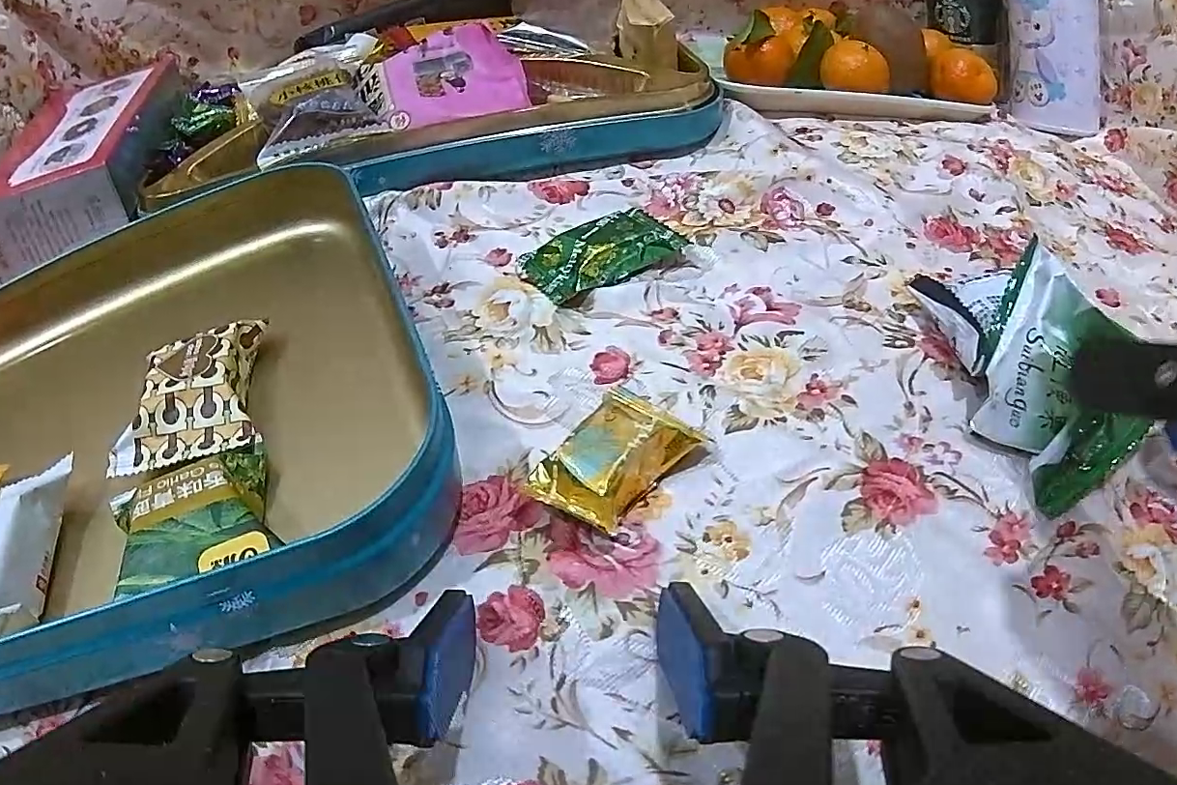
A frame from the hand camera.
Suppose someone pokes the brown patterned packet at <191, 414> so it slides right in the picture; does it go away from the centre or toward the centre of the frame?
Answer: toward the centre
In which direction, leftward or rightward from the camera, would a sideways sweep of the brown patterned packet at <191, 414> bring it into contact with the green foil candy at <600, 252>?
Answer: rightward
